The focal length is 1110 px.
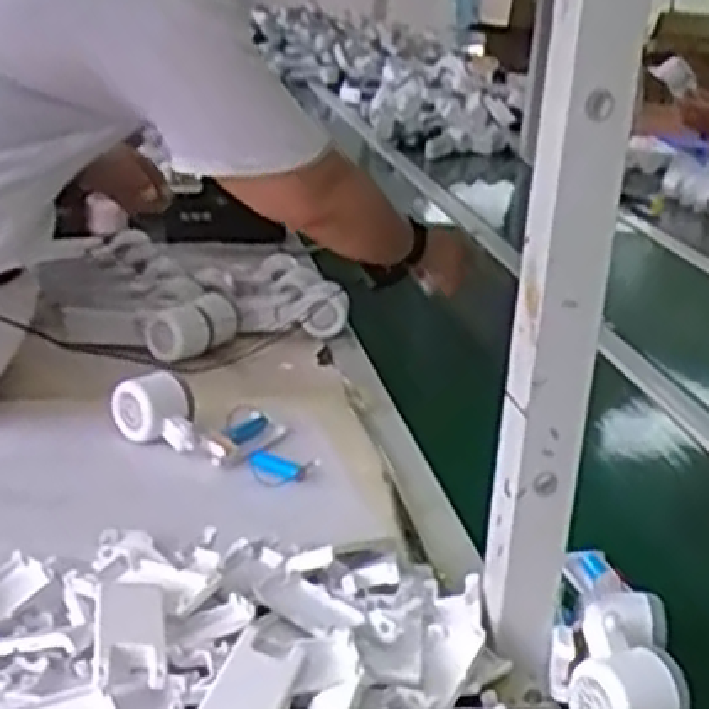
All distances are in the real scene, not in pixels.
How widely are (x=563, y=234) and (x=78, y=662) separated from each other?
1.180 feet

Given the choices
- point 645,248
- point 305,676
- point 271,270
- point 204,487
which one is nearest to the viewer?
point 305,676

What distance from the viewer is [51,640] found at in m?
0.620

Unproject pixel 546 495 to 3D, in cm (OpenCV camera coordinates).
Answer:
(11.9, 8.8, 68.0)

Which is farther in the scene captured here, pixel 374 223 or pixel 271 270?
pixel 271 270

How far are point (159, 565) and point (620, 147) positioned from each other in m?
0.389

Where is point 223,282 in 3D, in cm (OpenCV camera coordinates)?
(-15.9, -8.8, 137.0)

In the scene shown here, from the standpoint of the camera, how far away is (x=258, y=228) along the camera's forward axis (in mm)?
1700

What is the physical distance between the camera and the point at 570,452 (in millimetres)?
669

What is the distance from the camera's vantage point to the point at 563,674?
2.291 ft

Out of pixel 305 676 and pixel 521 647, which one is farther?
pixel 521 647

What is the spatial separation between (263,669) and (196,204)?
3.871 ft

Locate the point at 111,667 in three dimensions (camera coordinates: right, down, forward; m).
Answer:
(-0.133, 0.173, 0.611)

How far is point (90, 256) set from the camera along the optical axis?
4.825 feet

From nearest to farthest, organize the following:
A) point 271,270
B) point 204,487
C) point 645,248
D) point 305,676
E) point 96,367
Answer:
point 305,676 < point 204,487 < point 96,367 < point 271,270 < point 645,248

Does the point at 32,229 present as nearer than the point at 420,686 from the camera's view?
No

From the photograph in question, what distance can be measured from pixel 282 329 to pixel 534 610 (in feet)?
2.148

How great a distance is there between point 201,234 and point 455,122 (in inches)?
46.88

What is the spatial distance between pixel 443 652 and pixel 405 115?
91.42 inches

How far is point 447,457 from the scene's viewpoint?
74.82 inches

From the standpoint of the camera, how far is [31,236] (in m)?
1.032

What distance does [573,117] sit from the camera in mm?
609

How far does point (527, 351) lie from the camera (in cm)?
65.3
